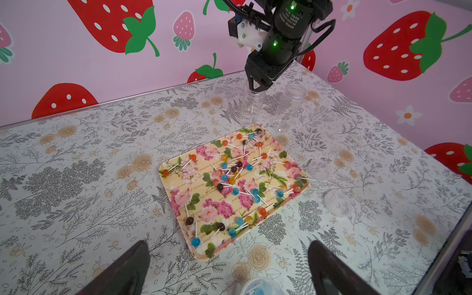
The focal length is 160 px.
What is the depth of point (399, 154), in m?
0.469
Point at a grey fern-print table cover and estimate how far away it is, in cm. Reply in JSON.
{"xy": [84, 202], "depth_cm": 32.6}
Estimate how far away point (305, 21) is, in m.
0.229
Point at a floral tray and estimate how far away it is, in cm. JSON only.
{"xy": [215, 207], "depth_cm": 33.6}
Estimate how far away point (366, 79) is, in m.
0.601
